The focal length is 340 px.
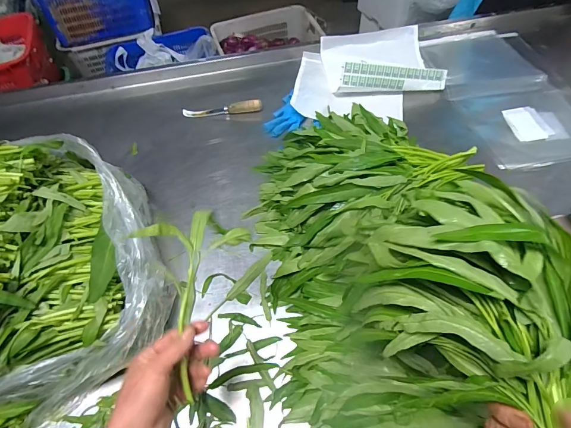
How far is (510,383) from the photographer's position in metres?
0.293

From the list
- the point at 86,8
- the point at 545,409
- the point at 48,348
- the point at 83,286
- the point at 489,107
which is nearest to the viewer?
the point at 545,409

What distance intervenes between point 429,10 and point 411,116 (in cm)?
114.0

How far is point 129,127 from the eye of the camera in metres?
0.850

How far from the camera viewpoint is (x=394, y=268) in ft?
1.127

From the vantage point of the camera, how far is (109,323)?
1.511 ft

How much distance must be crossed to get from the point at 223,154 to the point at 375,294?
52.5 centimetres

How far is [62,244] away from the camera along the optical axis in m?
0.506

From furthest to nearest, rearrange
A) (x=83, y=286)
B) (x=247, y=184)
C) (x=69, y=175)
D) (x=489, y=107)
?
(x=489, y=107), (x=247, y=184), (x=69, y=175), (x=83, y=286)

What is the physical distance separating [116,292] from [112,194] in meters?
0.151

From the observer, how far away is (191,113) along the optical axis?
2.853ft

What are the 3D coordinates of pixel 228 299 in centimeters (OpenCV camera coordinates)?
(-10.1, 15.2, 60.3)

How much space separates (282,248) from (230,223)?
121 millimetres

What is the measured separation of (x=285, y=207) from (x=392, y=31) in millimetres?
664

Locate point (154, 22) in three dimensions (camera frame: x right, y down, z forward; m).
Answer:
(-0.730, -1.072, 1.905)

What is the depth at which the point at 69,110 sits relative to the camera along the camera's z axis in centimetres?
87.7

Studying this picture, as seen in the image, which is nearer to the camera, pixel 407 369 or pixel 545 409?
pixel 545 409

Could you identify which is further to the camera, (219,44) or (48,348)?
(219,44)

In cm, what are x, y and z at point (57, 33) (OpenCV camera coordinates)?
(-119.7, -95.0, 179.2)

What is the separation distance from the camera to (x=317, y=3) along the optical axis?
7.583 feet

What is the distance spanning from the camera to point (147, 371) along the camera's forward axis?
0.336m

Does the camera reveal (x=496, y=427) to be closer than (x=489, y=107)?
Yes

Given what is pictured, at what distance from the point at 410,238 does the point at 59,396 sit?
1.768ft
